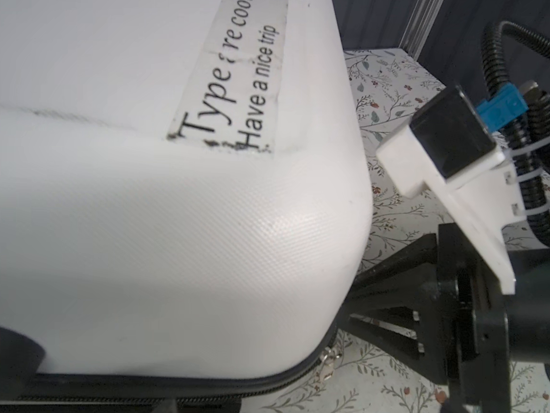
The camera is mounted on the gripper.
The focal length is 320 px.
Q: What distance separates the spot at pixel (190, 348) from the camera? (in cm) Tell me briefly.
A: The spot at pixel (190, 348) lies at roughly 11.9 cm from the camera.
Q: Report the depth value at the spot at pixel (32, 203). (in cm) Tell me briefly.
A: Seen from the camera, the spot at pixel (32, 203) lies at a depth of 8.8 cm.
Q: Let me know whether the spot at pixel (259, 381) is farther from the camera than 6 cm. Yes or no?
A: yes
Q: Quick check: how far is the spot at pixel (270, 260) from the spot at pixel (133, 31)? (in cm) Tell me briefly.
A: Straight-line distance, the spot at pixel (270, 260) to the spot at pixel (133, 31): 9.7 cm.
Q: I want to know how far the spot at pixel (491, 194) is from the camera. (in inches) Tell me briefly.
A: The estimated depth of the spot at pixel (491, 194) from the camera is 5.8 in.
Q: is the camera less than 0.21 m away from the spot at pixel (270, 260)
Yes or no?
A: yes
